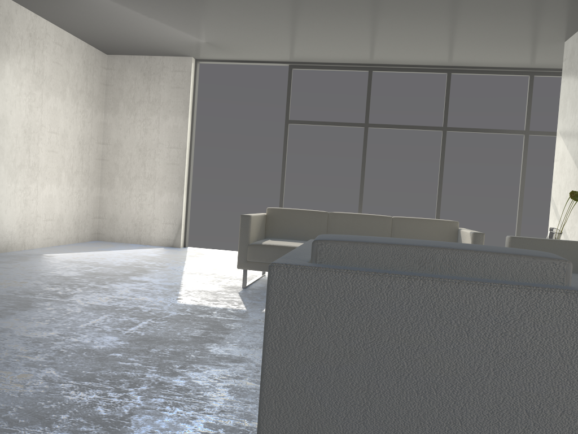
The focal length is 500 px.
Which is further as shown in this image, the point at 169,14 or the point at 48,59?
the point at 48,59

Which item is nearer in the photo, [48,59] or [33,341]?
[33,341]

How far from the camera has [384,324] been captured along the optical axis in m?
1.08

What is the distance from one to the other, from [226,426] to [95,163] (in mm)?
5721

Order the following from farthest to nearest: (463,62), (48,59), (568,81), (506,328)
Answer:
(463,62)
(48,59)
(568,81)
(506,328)

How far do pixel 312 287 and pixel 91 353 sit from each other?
1.51 metres

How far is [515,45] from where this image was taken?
17.1 ft

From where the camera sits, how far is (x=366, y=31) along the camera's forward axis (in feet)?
16.7

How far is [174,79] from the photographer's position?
6.56 metres

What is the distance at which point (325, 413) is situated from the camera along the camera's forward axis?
1.11 metres

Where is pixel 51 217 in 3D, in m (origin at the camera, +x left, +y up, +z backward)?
(2.75, -0.01, -5.78)

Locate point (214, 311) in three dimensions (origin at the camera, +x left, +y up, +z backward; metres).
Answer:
(0.47, -0.60, -3.16)

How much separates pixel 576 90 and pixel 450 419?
4.53 m

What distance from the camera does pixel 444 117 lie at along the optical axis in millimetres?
6191

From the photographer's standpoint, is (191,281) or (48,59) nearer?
(191,281)

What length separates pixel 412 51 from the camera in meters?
5.66

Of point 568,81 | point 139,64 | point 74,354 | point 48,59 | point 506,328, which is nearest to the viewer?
point 506,328

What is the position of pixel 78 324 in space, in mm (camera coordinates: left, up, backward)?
(1115, -570, -2654)

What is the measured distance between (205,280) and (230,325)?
1504 millimetres

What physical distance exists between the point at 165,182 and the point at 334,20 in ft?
10.1

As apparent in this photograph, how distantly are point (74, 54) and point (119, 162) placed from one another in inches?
56.8

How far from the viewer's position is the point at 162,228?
6.63 m

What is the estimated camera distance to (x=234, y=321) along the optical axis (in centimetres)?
294
